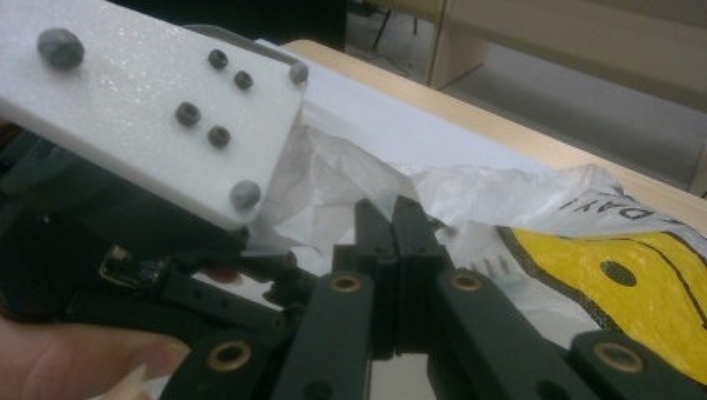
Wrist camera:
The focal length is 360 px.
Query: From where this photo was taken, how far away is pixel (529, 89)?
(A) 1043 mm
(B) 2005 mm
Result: B
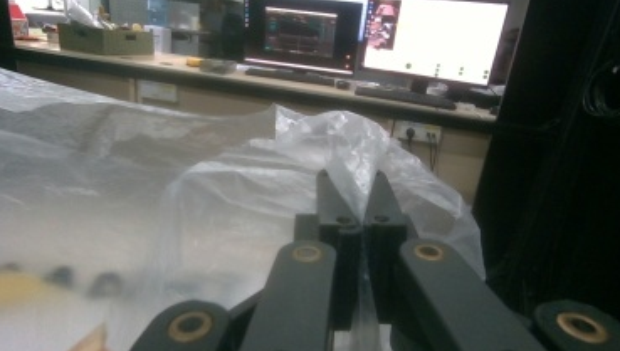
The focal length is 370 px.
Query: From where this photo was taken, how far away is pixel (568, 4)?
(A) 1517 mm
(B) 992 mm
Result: B
